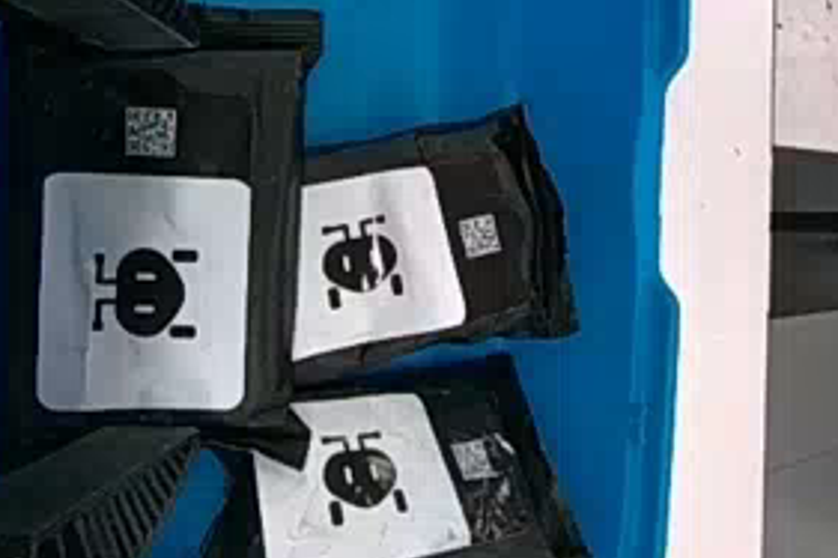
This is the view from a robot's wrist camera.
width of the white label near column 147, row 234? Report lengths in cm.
5.5

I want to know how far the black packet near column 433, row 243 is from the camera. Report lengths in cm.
22.5

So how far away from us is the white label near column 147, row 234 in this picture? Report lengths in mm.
183

